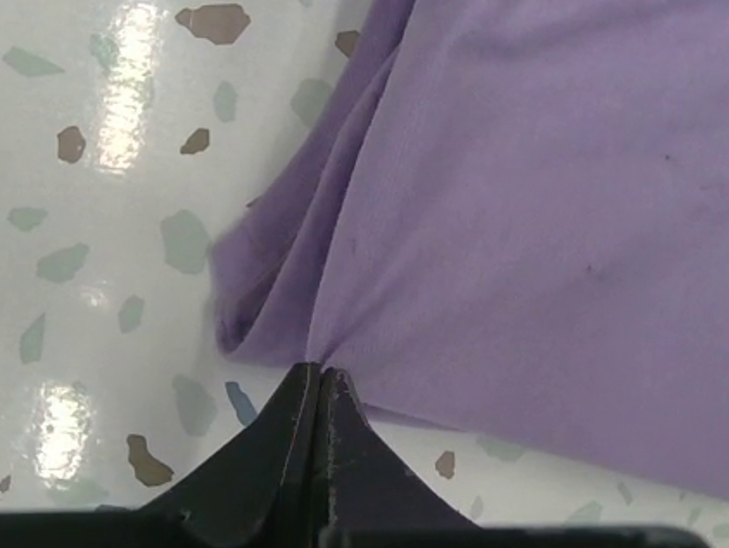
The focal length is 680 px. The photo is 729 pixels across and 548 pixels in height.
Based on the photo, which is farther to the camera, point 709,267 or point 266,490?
point 709,267

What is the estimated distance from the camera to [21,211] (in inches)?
7.49

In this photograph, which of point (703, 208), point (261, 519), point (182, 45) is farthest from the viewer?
point (703, 208)

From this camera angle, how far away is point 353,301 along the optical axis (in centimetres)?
18.4

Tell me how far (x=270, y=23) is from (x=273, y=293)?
8.2 cm

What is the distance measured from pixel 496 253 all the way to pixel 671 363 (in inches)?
2.97

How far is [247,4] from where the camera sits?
200 millimetres

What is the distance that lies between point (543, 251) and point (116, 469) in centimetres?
14.7

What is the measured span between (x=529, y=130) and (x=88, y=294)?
0.456 ft

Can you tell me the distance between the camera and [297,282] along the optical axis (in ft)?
0.621

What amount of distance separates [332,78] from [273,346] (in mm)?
84

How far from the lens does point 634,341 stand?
0.217 m

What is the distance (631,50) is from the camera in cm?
20.6

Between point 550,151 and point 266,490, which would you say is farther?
point 550,151

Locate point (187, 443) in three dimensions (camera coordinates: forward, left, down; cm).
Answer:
(21.1, 5.6, 5.3)

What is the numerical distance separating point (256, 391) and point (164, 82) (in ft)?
0.323

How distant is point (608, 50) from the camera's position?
0.669 feet

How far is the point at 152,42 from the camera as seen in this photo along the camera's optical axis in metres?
0.194

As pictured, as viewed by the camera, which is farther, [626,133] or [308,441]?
[626,133]

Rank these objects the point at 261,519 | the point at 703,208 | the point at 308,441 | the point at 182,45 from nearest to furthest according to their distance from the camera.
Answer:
the point at 261,519 → the point at 308,441 → the point at 182,45 → the point at 703,208

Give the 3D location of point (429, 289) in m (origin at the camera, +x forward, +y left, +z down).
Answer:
(0.193, -0.018, 0.004)

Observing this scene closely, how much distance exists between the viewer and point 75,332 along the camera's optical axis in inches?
7.80

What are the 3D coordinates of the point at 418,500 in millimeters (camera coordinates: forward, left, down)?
(78, -6, 26)
